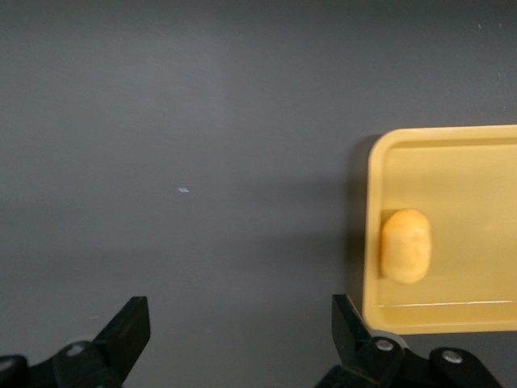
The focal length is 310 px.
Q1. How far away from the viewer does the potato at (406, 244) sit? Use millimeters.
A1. 349 millimeters.

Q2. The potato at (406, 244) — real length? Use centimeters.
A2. 8.6 centimeters.

